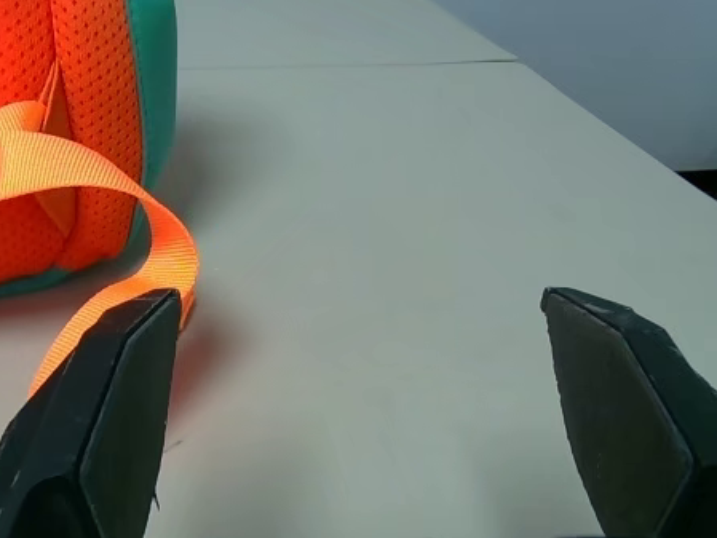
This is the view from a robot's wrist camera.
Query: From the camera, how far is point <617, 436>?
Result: Around 0.099 m
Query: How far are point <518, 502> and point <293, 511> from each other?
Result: Around 0.068 m
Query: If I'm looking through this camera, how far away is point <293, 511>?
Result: Around 0.178 m
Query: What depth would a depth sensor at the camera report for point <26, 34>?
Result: Around 0.193 m
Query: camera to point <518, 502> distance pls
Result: Around 0.190 m
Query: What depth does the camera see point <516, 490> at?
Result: Around 0.193 m
